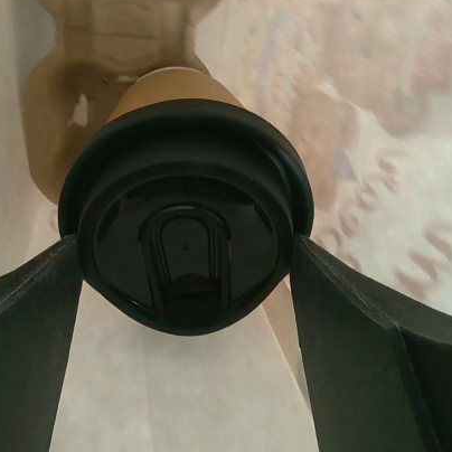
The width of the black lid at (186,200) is 7.6 cm.
